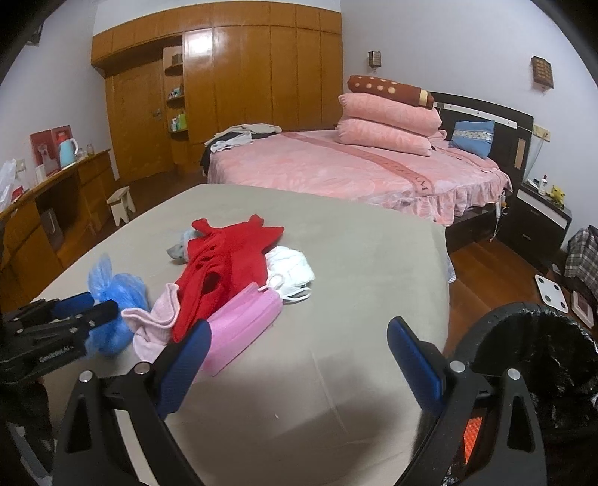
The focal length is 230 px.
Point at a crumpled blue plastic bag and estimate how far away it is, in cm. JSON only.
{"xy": [120, 295], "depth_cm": 17.0}
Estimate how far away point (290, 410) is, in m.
0.137
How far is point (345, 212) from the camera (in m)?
0.388
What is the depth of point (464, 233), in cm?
102.1
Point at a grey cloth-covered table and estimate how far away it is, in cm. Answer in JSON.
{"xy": [355, 262], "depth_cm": 27.6}
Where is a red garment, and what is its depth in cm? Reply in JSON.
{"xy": [224, 262], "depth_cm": 19.0}
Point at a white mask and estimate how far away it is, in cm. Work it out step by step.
Position in the image: (290, 269)
Endpoints: (268, 275), (313, 273)
Size in pixels = √((313 - 268)² + (275 - 273)²) = 45 px
Physical size ≈ 4.5 cm
Distance = focal length · physical size / size in pixels = 230 · 4.5 / 45 = 23.0 cm
